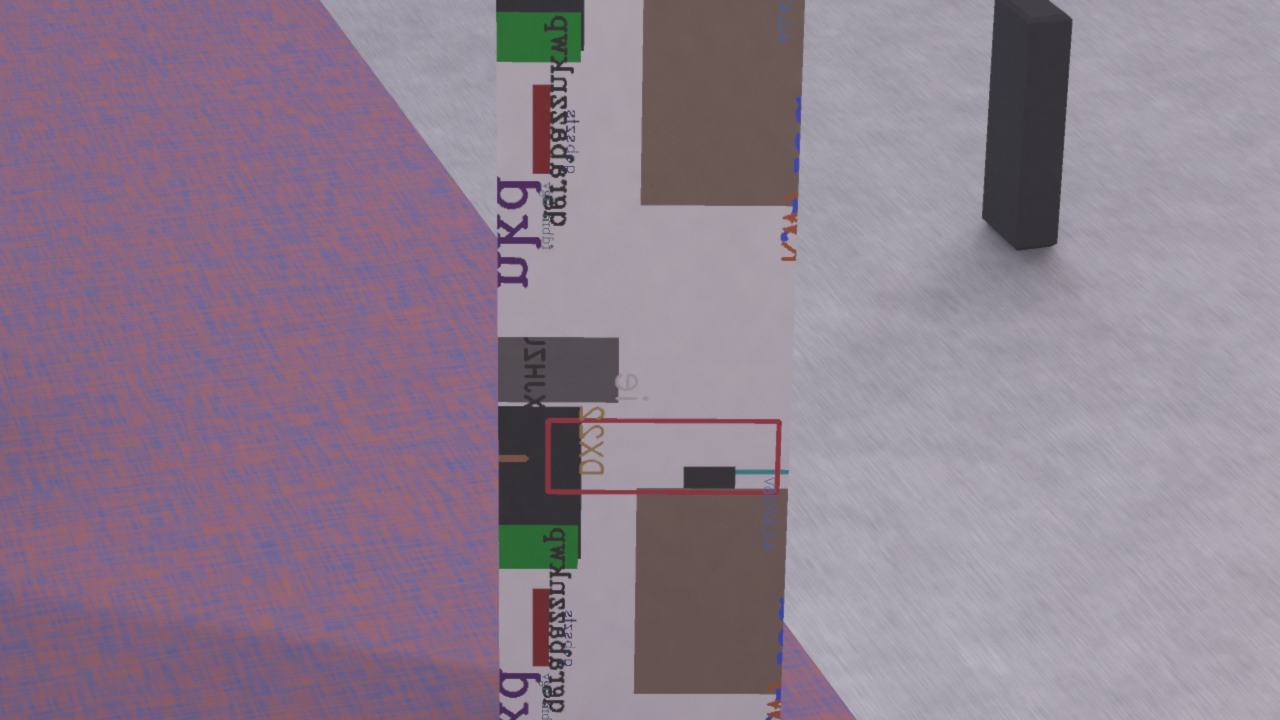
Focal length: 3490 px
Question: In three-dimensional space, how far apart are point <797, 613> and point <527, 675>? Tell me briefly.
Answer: Point <797, 613> and point <527, 675> sit about 176.5cm from each other.

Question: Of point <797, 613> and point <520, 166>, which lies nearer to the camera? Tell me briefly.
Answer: Of point <797, 613> and point <520, 166>, the one in front from the camera's view is point <520, 166>.

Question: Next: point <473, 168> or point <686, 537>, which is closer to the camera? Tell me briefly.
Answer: Of point <473, 168> and point <686, 537>, the one in front from the camera's view is point <686, 537>.

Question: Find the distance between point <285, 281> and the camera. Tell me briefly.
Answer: The range from the camera to point <285, 281> is 113.8cm.

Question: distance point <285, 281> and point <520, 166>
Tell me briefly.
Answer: The estimated distance from point <520, 166> to point <285, 281> is 51.1cm.

